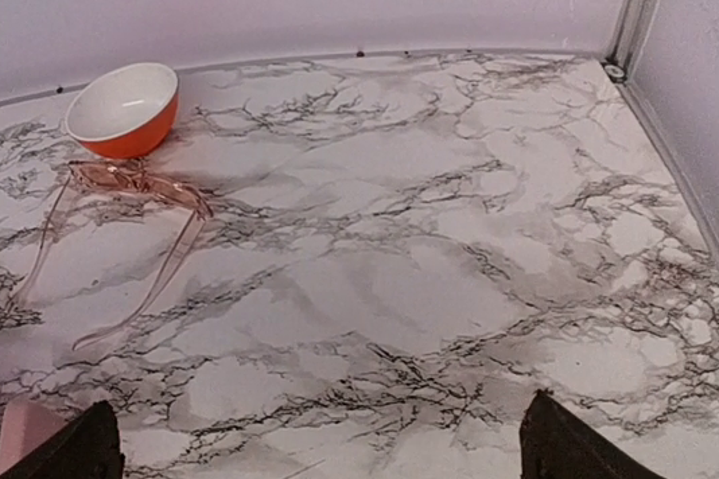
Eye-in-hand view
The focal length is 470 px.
Question: Ignoring left-right and up-down, how far ahead of the fingers along the gripper's axis is the orange bowl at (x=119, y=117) in cm? Reply in plain English.
Answer: Roughly 37.6 cm.

Question: For the next grasp on the orange bowl, shift left or shift right? Reply in plain English.
Answer: Hmm, left.

